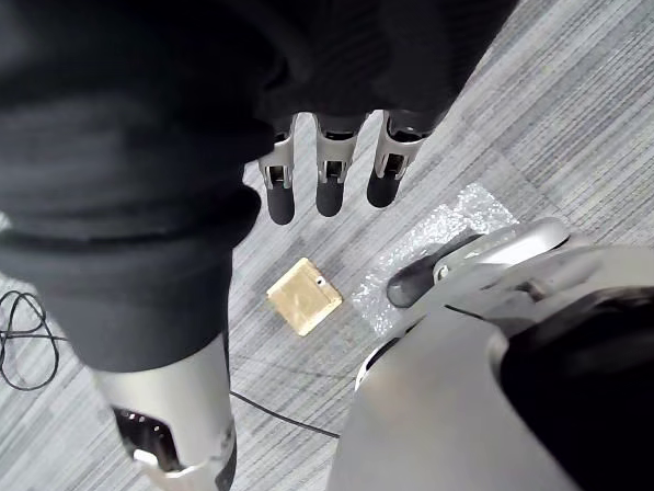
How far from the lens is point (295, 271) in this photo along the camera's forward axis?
60.8 centimetres

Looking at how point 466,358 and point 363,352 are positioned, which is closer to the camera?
point 466,358

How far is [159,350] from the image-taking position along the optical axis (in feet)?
0.192

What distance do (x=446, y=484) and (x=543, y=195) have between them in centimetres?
57.9

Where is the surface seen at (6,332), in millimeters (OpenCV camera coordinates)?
(-776, 211, 765)

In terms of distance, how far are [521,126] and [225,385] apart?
0.613m

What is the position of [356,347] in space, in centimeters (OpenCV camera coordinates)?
(5.2, 18.4, 59.3)

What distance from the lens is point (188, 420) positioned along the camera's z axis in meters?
0.068

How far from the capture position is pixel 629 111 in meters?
0.519

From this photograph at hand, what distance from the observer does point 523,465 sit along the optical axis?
6.8cm

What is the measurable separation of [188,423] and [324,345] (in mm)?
556

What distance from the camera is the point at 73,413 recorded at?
0.728 m

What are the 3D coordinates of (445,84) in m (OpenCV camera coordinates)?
(0.029, -0.040, 0.085)

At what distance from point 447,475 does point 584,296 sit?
81 mm

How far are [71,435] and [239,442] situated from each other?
42.5 cm

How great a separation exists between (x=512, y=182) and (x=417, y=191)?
0.145 m

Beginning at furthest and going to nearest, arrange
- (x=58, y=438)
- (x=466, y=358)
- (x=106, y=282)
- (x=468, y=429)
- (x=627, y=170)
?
1. (x=58, y=438)
2. (x=627, y=170)
3. (x=466, y=358)
4. (x=468, y=429)
5. (x=106, y=282)

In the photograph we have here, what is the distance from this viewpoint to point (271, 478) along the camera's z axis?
2.096 ft

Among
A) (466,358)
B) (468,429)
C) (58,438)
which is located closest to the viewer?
(468,429)

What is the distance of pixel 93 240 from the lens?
47 millimetres

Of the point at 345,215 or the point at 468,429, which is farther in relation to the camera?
the point at 345,215

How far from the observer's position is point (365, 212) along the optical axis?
58.5 centimetres

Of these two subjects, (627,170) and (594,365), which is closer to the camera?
(594,365)
